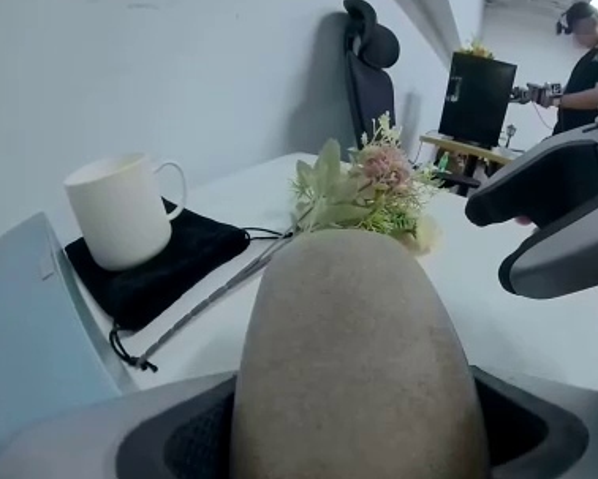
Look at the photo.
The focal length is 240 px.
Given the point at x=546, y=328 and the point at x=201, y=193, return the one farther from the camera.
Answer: point at x=201, y=193
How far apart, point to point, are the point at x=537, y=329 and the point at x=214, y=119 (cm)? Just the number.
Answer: 54.8
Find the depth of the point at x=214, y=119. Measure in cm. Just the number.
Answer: 42.3
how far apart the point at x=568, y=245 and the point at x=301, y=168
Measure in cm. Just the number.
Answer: 25.5
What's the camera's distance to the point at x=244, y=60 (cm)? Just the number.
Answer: 41.7
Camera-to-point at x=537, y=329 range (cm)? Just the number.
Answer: 12.9
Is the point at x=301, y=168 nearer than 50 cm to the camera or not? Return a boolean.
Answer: True
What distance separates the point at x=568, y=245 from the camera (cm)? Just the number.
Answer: 5.3
